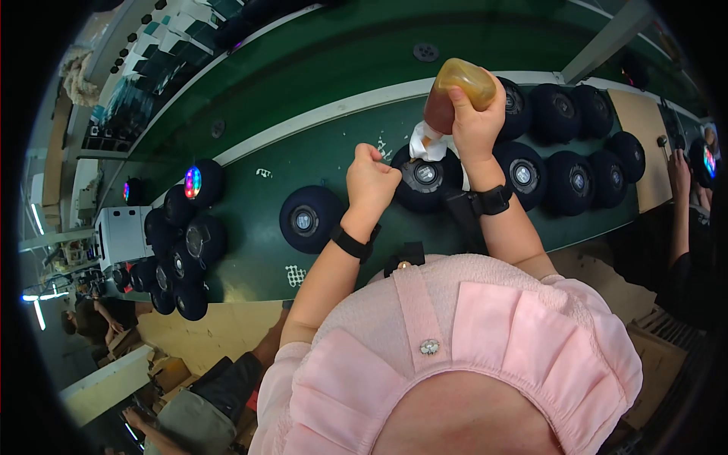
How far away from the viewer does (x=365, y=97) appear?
1.503 feet

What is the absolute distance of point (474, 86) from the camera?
0.657 feet

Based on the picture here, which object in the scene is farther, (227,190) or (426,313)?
(227,190)

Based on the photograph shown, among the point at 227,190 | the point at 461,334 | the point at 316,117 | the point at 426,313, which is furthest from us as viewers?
the point at 227,190

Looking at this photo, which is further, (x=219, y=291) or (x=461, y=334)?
(x=219, y=291)

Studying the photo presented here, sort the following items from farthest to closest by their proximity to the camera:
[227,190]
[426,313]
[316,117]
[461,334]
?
1. [227,190]
2. [316,117]
3. [426,313]
4. [461,334]

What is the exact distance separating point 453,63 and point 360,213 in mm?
224

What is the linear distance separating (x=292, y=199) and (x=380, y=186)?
0.197 m

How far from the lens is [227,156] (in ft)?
1.751

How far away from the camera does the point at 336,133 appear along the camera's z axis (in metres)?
0.482

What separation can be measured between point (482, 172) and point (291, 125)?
0.442 m

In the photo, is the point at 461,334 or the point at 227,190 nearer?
the point at 461,334

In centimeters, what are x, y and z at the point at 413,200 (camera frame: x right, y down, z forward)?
(6.7, -5.1, 39.8)

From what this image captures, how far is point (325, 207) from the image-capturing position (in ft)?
1.393

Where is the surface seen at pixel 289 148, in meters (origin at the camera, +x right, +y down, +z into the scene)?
(-0.203, -0.195, 0.506)

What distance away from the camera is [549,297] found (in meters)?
0.160

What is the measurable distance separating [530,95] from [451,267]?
44.0cm

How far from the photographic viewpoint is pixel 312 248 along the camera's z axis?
43.3cm

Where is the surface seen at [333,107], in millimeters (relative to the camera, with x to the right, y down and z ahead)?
(-94, -279, 475)

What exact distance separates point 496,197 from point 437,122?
0.125 meters

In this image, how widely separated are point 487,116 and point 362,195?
7.57 inches

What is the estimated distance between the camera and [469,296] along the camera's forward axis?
18.8 centimetres

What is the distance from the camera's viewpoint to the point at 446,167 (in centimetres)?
36.8
